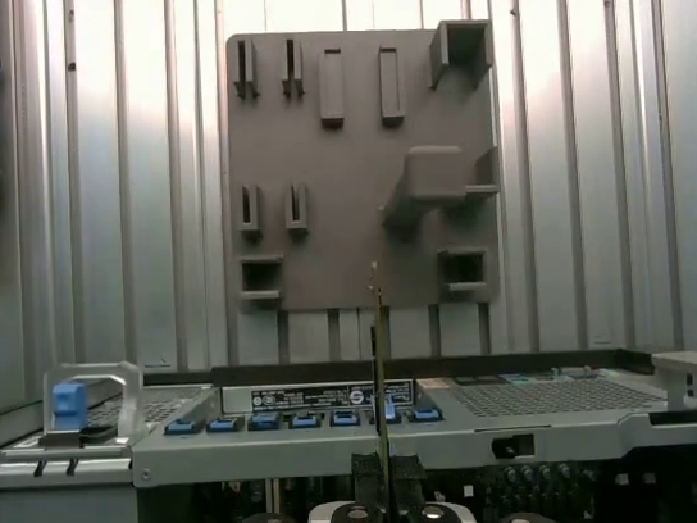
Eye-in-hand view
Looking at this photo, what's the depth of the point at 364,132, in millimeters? 401 millimeters
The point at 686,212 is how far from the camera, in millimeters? 409 millimeters
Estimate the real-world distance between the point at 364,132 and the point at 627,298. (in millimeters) 248 millimeters
